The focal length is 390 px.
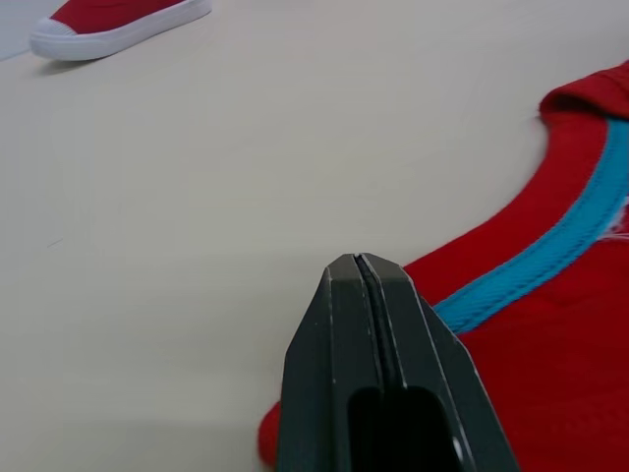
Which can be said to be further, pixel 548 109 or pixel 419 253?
pixel 548 109

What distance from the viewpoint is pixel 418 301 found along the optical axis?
2.76 inches

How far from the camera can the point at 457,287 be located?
95 mm

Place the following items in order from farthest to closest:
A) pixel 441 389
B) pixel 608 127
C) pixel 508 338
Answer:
pixel 608 127 > pixel 508 338 > pixel 441 389

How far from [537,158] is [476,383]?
0.096 m

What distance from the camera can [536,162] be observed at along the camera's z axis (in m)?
0.125

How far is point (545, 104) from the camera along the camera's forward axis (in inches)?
5.75

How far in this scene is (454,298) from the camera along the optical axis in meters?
0.093

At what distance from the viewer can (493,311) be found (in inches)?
3.63

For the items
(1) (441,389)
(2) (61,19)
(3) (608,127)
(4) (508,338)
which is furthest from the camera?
(2) (61,19)

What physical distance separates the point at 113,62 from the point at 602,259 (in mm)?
378

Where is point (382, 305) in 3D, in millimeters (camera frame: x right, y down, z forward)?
(12, 12, 68)

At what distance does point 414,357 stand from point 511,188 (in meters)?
0.079

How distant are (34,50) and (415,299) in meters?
0.419

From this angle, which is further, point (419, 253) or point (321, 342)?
point (419, 253)

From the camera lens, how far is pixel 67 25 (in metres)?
0.334

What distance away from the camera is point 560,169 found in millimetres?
120

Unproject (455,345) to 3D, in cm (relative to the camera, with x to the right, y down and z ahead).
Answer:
(2.3, 1.8, 6.4)

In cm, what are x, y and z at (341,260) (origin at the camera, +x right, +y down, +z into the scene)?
(0.6, 0.6, 8.9)

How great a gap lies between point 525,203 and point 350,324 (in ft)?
0.253

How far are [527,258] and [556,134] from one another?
0.064 meters

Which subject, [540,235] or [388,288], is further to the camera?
[540,235]

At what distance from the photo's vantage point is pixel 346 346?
0.062 meters
